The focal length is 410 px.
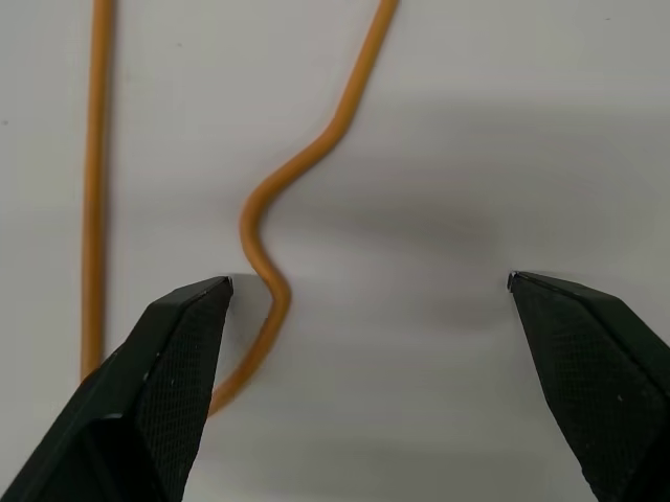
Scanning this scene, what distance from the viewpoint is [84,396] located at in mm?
60

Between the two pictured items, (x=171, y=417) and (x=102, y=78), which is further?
(x=102, y=78)

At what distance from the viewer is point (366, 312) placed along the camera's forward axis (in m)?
0.10

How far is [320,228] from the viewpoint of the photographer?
0.10m

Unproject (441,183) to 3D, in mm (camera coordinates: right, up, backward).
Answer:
(27, 16, -101)

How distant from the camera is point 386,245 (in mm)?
102

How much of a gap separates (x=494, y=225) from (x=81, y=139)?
0.348ft

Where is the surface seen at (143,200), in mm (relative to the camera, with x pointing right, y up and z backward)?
(-47, 13, -104)

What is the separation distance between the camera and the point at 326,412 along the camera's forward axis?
0.334 feet

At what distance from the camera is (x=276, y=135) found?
10.2 cm

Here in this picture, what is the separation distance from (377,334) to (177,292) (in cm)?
4.8

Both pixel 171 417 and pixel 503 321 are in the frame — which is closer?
pixel 171 417

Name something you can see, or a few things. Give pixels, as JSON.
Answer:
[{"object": "wire hanger", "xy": [250, 235]}]

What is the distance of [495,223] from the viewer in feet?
0.33

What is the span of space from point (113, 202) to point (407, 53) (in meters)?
0.08

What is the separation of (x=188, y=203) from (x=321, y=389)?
57 millimetres

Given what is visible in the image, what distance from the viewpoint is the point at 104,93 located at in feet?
0.34
